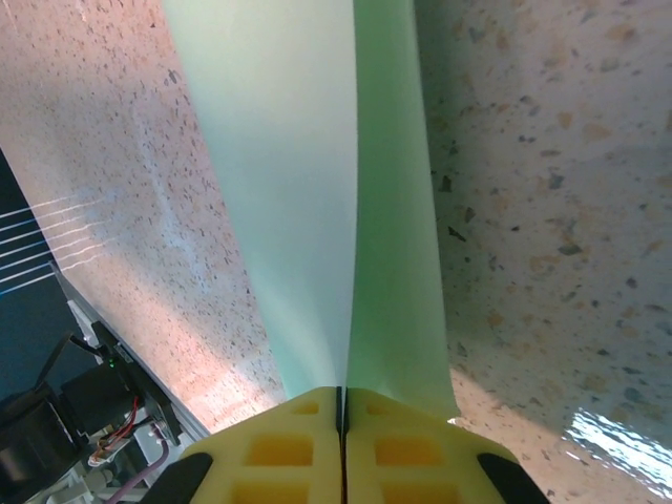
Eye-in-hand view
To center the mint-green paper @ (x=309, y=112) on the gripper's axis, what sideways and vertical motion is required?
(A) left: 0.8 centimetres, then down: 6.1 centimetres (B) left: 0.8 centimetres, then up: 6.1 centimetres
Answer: (B) left: 0.8 centimetres, then up: 6.1 centimetres
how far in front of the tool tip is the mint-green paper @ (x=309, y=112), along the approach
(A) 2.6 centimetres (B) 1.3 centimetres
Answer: (A) 2.6 centimetres
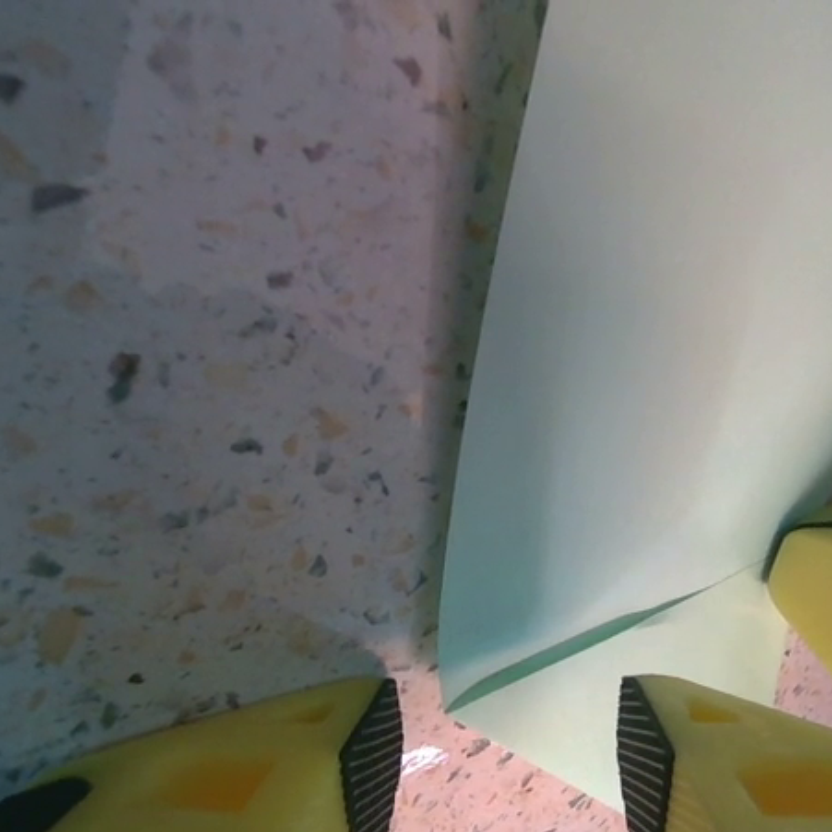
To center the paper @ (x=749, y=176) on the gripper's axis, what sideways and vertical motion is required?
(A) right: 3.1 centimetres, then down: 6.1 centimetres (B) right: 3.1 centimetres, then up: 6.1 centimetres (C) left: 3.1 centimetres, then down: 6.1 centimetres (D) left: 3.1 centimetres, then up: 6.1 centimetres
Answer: (B) right: 3.1 centimetres, then up: 6.1 centimetres
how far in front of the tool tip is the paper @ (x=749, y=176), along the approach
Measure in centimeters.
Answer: 3.1 centimetres
